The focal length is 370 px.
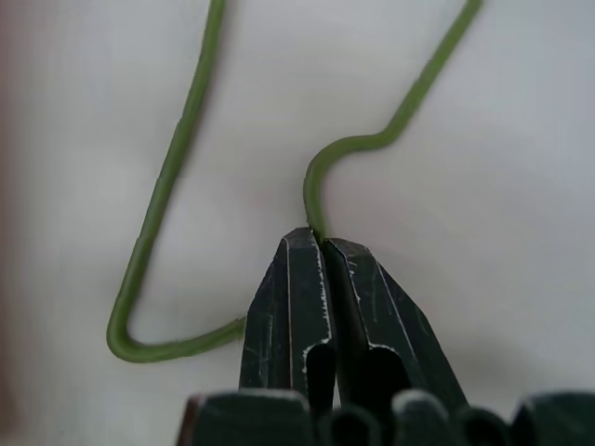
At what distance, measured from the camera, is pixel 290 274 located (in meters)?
0.07

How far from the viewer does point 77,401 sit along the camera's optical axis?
9.9 cm

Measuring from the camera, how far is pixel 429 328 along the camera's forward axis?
0.210 feet

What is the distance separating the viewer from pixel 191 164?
4.13 inches

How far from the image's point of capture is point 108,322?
100mm

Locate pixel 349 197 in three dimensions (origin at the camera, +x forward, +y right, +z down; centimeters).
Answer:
(10.6, 1.6, -0.7)

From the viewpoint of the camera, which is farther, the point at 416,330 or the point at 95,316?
the point at 95,316

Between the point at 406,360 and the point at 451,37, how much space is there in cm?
10.1

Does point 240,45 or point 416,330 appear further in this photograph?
point 240,45

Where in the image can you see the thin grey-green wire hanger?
(366, 141)

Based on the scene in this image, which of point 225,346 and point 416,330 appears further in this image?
point 225,346

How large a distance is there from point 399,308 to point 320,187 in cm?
4.8

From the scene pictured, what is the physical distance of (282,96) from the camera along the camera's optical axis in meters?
0.11

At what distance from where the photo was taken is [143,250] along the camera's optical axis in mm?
101

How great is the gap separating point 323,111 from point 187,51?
4.3cm

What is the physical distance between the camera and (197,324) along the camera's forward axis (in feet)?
0.33

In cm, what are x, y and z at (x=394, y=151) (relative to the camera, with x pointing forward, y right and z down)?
(10.8, 3.0, -2.1)
